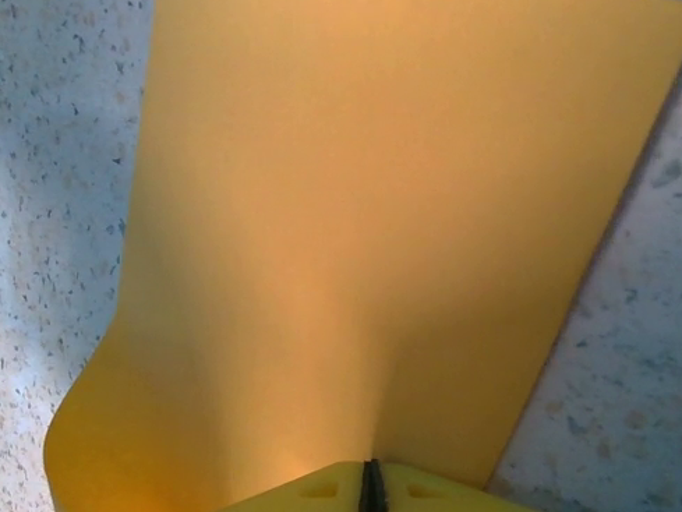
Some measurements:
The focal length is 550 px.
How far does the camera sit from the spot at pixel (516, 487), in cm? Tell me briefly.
I'd estimate 7.7 cm.
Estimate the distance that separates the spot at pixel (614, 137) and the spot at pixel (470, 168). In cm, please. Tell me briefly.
Best guess: 1.8 cm.
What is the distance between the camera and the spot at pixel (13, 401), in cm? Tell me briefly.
18.9 cm, roughly.
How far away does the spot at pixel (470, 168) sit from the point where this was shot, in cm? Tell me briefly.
It's roughly 7.4 cm from the lens.
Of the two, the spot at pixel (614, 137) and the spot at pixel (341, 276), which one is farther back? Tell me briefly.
I'd go with the spot at pixel (341, 276).
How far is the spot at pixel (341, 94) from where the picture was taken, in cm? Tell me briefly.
Roughly 8.6 cm.
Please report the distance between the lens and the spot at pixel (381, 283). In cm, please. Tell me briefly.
Approximately 8.5 cm.
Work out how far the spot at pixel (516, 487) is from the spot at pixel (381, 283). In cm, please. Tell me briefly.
Roughly 3.6 cm.
